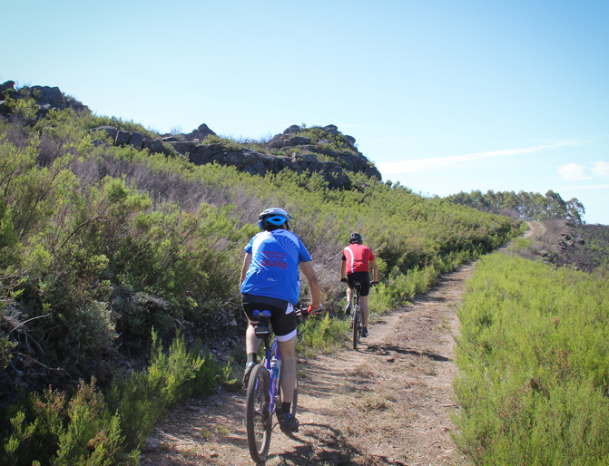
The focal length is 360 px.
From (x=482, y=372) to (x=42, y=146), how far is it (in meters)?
12.1

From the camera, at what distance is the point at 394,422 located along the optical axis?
4.05 meters

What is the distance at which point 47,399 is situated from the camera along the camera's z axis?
2.86m

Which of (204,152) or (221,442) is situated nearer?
(221,442)

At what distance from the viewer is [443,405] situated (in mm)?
4576

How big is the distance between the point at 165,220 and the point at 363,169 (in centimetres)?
3427

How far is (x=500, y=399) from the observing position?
11.3 ft

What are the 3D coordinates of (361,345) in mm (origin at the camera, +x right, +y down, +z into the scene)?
(1179, 2320, 7408)

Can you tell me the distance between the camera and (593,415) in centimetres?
296

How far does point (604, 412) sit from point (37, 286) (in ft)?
17.4

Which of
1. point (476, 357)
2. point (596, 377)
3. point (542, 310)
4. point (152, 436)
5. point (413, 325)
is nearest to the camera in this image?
point (152, 436)

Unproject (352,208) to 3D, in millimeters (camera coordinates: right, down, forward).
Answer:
(3089, -1534, 23128)

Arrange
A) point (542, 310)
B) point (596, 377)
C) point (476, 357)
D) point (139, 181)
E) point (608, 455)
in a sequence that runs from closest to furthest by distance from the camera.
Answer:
point (608, 455), point (596, 377), point (476, 357), point (542, 310), point (139, 181)

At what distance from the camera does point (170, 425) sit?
3597 mm

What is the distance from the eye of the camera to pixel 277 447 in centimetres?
347

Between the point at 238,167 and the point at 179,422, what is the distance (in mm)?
22258

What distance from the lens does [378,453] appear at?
3.39m

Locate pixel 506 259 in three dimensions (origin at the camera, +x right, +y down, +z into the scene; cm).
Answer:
(1146, 152, 2025)

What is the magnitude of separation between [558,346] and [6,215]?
6.54 m

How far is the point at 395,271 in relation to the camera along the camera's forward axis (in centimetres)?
1529

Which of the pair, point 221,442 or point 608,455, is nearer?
point 608,455

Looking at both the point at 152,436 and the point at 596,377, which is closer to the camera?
the point at 152,436

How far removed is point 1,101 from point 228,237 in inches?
761
